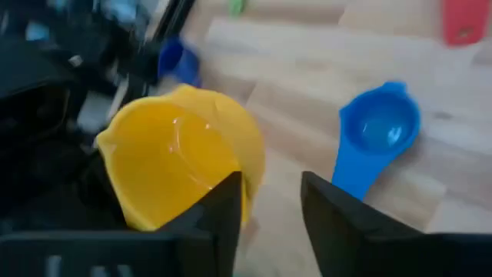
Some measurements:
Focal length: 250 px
### If someone wrongly assumed the light blue cup at (380, 118) and the yellow cup at (180, 138) were equally far from the camera, would they underestimate or overestimate how big the yellow cup at (180, 138) is compared with the light blue cup at (380, 118)?
[A] underestimate [B] overestimate
B

### Would shifting the light blue cup at (380, 118) to the right, in the camera's view, reduce its clearance from the yellow cup at (180, 138)?
[A] yes [B] no
B

### Sliding the light blue cup at (380, 118) away from the yellow cup at (180, 138)? Push it right or left, as the camera sees it?
[A] right [B] left
A

### If a second camera were placed far out along the first camera's view direction, facing back at it, which object would it see as closer, the yellow cup at (180, 138) or the light blue cup at (380, 118)?
[A] the light blue cup [B] the yellow cup
A

